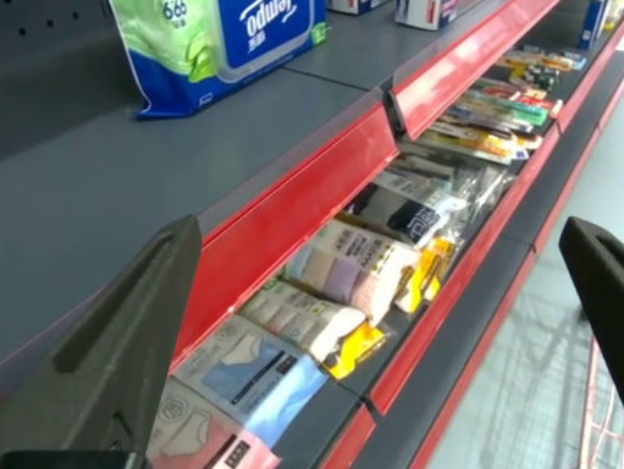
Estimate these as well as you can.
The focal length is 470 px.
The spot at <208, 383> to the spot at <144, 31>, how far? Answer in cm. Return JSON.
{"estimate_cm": 44.9}
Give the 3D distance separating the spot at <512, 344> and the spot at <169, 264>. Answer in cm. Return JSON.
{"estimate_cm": 128.5}
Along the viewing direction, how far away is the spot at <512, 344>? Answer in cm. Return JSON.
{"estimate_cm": 122.4}
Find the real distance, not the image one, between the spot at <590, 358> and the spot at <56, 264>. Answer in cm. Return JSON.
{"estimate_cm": 120.4}
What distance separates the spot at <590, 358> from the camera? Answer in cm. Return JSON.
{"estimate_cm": 109.2}
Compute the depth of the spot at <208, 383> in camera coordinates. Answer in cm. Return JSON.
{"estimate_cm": 61.6}
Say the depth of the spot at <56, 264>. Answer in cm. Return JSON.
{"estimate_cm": 23.2}
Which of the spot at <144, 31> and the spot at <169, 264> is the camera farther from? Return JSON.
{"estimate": "spot at <144, 31>"}
